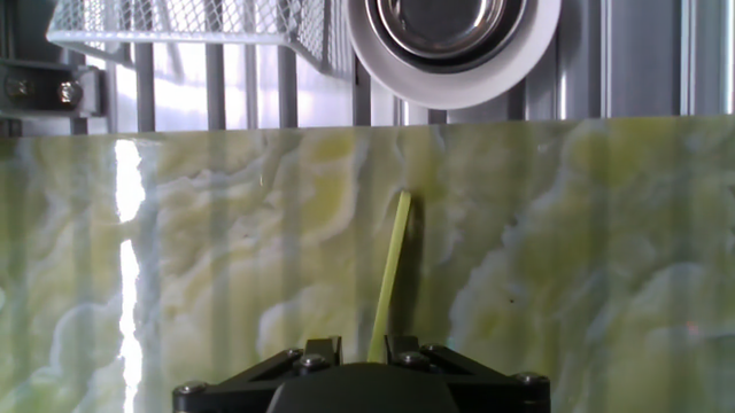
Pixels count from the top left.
**Question:** Can you tell how far the surface at [693, 43] is from the camera?
**Answer:** Approximately 254 mm.

**Question:** I'd like the distance from the camera to the surface at [616, 52].
**Answer:** Approximately 257 mm.

**Question:** Find the real distance, not the image one, between the surface at [716, 255] and the surface at [693, 43].
**Answer:** Approximately 104 mm.

**Question:** Say the depth of the surface at [714, 152].
**Answer:** Approximately 253 mm.

**Question:** Compute the depth of the surface at [202, 132] in camera coordinates.
**Answer:** Approximately 278 mm.

**Question:** What distance separates the surface at [714, 152] from the surface at [202, 132]?
**Answer:** Approximately 258 mm.

**Question:** What is the distance between the camera and the surface at [202, 367]?
**Answer:** Approximately 285 mm.

**Question:** Distance of the surface at [716, 255] from the lens?
**Answer:** Approximately 255 mm.

